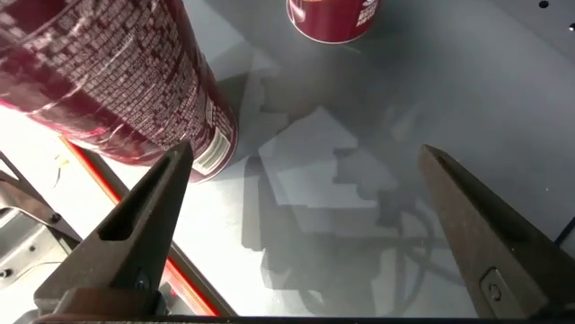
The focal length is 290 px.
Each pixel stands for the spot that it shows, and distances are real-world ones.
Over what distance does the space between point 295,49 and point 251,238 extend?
0.137 meters

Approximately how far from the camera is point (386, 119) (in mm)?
204

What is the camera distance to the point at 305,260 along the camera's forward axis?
0.608 feet

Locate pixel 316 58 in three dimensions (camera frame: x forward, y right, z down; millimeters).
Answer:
(214, 22, -75)

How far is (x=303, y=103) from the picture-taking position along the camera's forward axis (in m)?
0.207

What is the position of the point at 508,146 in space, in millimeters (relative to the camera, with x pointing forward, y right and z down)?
(199, 150, -10)

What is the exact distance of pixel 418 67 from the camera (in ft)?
0.695

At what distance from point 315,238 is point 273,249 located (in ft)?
0.091

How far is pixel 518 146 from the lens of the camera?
19.9 centimetres

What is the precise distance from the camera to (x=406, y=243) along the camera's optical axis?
18.7 cm

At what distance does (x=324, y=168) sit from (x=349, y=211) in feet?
0.106

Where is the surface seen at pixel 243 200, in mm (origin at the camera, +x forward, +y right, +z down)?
(194, -29, 26)

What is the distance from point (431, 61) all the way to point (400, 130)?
0.058 meters

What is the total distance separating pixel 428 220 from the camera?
190 mm

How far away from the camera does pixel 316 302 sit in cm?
18.0

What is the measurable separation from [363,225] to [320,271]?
40 millimetres

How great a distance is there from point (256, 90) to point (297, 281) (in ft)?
0.429

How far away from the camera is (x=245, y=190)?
0.195m
